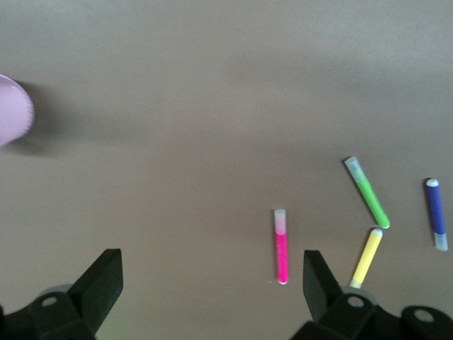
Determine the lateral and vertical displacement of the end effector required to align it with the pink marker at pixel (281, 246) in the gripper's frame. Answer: Shift 8.2 centimeters right and 10.1 centimeters down.
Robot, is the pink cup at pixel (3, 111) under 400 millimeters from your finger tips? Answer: Yes
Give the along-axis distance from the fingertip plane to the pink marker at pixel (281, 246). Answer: Estimated 28.1 centimeters.
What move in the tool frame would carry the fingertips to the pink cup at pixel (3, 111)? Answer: It's 22.8 centimeters left, 9.1 centimeters up and 16.2 centimeters forward in the gripper's frame.
